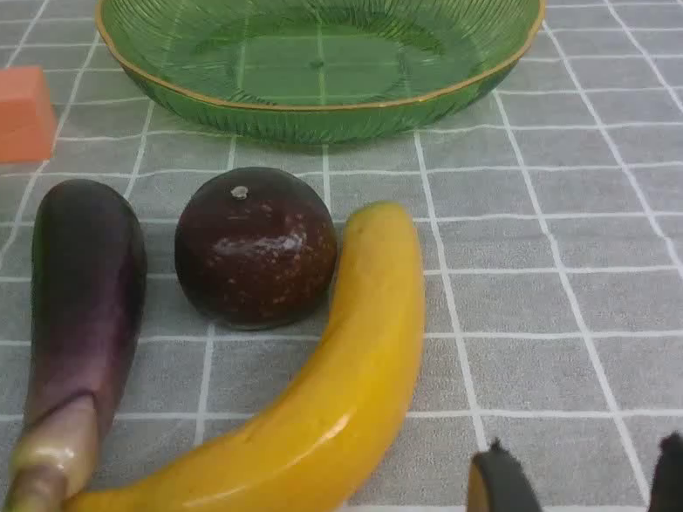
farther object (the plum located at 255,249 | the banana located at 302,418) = plum
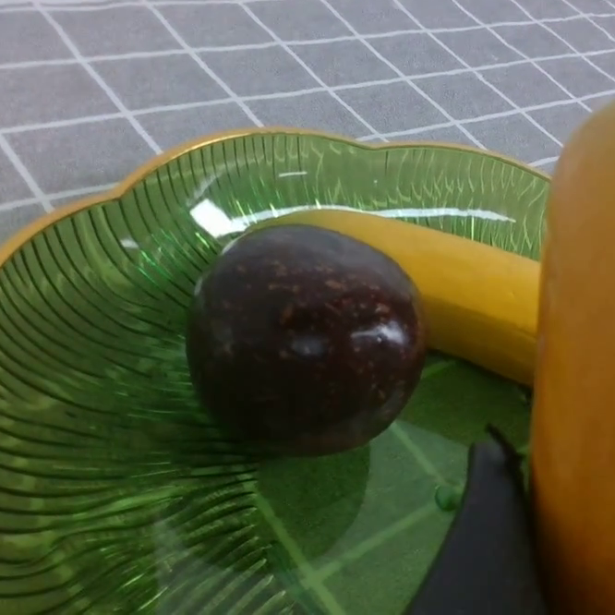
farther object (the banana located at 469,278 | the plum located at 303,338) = banana
